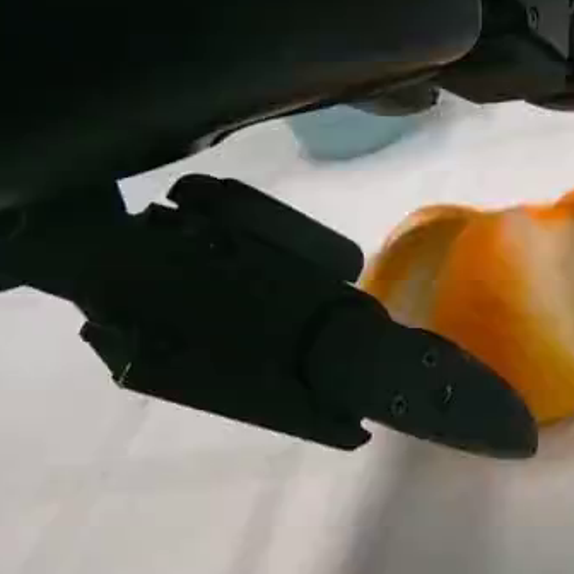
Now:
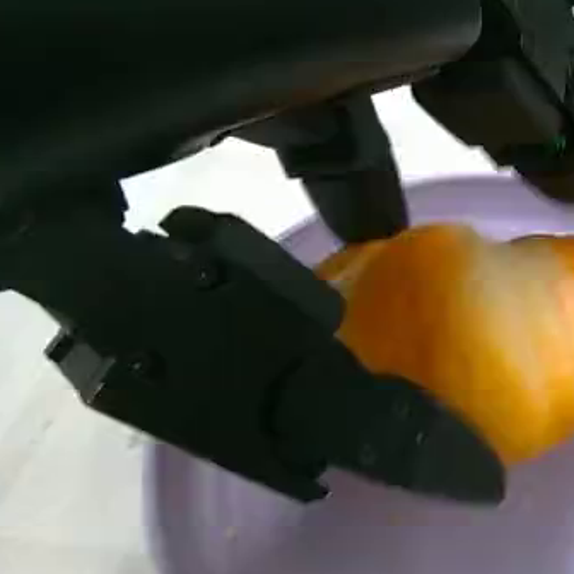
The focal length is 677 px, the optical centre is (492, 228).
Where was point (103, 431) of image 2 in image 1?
out of view
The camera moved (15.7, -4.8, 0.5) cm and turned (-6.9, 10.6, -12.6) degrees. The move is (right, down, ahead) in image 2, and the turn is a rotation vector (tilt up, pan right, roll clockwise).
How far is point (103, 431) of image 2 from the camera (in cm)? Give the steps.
Same point in image 1: out of view, so can't triangulate
Depth by eye ≈ 20.9 cm
